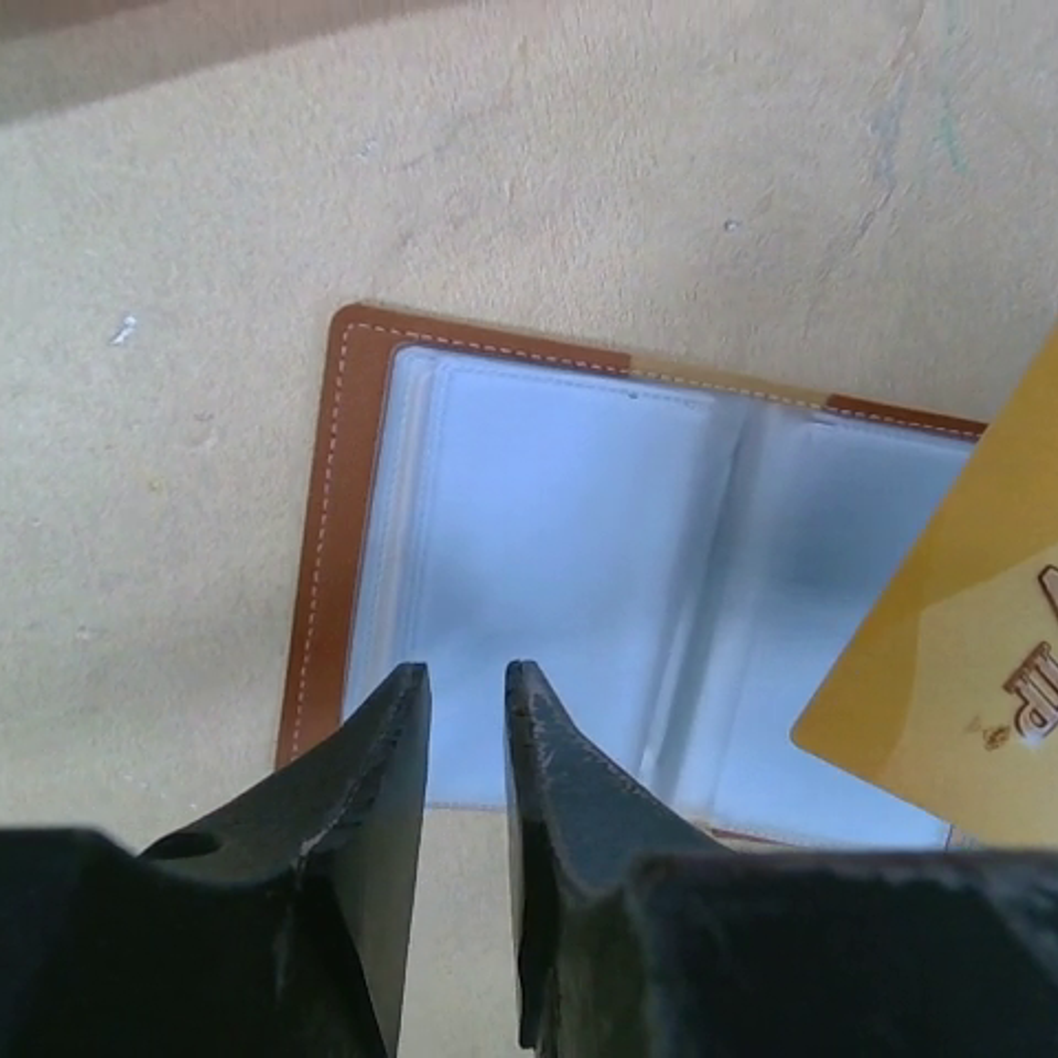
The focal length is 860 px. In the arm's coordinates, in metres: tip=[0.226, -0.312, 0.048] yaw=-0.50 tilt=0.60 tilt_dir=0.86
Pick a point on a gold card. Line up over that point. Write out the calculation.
Gold card: at (984, 699)
Spot straight below the gripper: (451, 620)
Offset right in the image ≈ 0.078 m
Offset up in the image ≈ 0.004 m
Image right, in the arm's axes = (cos(yaw), sin(yaw)) = (cos(-0.50), sin(-0.50)) = (0.878, -0.479)
Image up, in the arm's axes = (-sin(yaw), cos(yaw)) = (0.479, 0.878)
Move = offset right * image right + offset up * image up = 0.078 * (0.878, -0.479) + 0.004 * (0.479, 0.878) = (0.070, -0.034) m
Target = tip + move = (0.226, -0.312) + (0.070, -0.034) = (0.296, -0.346) m
Distance to move = sqrt(0.070^2 + (-0.034)^2) = 0.078 m
Lined up already (within 0.02 m)? 0.078 >= 0.02, so no
